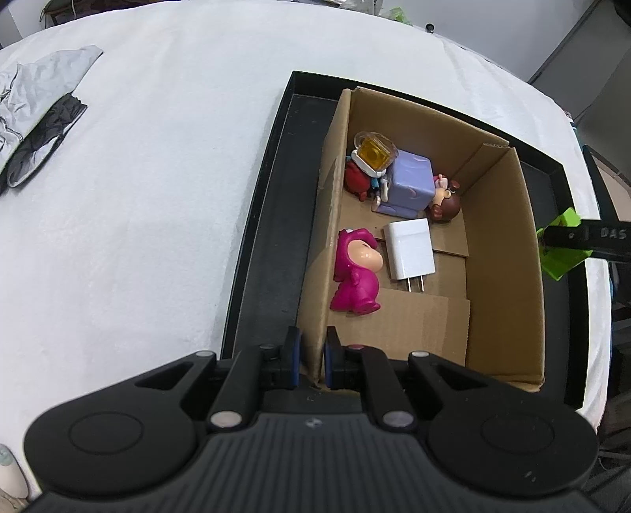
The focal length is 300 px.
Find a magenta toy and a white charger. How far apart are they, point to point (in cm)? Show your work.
Magenta toy: pixel (358, 259), depth ≈ 21.3 cm
White charger: pixel (408, 241), depth ≈ 23.2 cm
Gap in the image plane ≈ 4.8 cm
Depth gap = 23.2 − 21.3 = 1.9 cm
Straight-line distance = √(gap in the image plane² + depth gap²) = √(4.8² + 1.9²) = 5.2 cm
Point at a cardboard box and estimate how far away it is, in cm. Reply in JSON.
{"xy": [478, 312], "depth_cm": 23.0}
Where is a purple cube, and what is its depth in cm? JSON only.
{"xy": [408, 189], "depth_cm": 22.5}
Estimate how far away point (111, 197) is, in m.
0.248
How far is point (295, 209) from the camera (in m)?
0.264
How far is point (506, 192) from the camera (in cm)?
20.9
